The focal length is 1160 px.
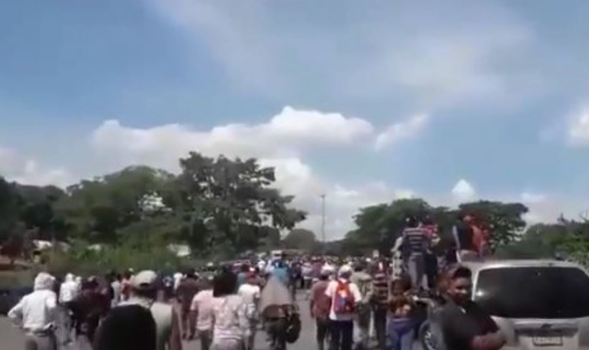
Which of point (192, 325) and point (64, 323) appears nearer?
point (64, 323)

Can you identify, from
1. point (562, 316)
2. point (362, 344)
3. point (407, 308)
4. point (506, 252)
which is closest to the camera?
point (562, 316)

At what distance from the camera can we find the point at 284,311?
57.9 feet

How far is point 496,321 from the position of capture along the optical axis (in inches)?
468

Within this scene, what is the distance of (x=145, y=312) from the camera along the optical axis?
653 cm

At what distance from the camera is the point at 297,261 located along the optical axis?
64.2 meters

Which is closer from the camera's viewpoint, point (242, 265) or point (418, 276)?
point (418, 276)

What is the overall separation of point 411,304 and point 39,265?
3553 cm

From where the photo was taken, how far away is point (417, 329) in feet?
56.4

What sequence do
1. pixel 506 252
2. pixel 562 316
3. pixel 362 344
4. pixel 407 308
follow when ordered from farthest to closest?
pixel 506 252, pixel 362 344, pixel 407 308, pixel 562 316

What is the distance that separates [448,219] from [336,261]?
16.3 metres

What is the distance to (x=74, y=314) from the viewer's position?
22.5 m

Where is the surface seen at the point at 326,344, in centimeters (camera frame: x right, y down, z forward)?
(54, 292, 2005)

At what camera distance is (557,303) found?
1220cm

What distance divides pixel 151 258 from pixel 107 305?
41.9m

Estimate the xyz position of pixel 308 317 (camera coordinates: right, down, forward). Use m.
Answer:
(0.41, 4.06, 33.16)

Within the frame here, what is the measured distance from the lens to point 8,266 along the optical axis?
65.6 metres

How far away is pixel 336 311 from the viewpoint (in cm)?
1872

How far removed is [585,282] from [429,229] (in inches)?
364

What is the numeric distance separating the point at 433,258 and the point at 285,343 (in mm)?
3572

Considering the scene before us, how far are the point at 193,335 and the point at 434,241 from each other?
17.9 feet

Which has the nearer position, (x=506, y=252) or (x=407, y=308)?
(x=407, y=308)

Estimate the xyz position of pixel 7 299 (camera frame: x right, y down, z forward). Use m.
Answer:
(-10.27, 4.45, 41.69)
